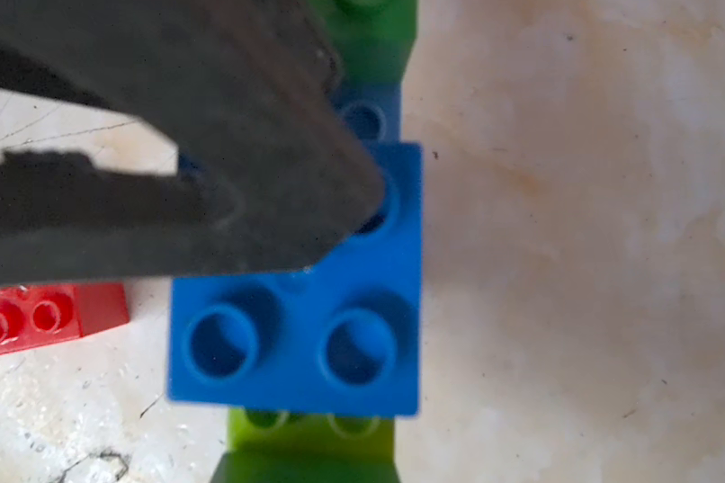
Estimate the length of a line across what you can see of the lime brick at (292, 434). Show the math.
Physical size ≈ 2.9 cm
Opposite edges: (229, 430), (393, 442)
Size in the image = √((393 − 229)² + (442 − 430)²) = 164 px
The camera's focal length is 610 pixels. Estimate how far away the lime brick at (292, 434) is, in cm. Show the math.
Distance = focal length × physical size / size in the image = 610 × 2.9 / 164 = 10.8 cm
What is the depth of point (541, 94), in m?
0.206
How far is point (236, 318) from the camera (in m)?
0.073
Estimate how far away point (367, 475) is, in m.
0.099
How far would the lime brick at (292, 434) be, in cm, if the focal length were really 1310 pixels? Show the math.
Distance = focal length × physical size / size in the image = 1310 × 2.9 / 164 = 23.2 cm
